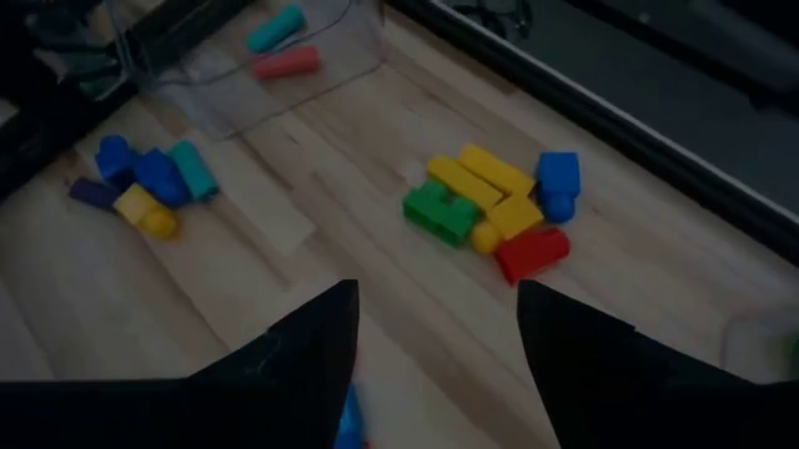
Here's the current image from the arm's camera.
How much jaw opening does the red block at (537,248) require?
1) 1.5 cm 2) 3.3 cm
2) 3.3 cm
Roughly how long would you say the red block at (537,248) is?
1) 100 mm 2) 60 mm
2) 60 mm
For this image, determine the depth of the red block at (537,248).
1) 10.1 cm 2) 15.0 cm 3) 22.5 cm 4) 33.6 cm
4) 33.6 cm
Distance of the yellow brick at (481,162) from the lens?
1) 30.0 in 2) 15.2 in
2) 15.2 in
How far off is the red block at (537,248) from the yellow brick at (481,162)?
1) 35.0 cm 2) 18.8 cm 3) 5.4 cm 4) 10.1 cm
4) 10.1 cm
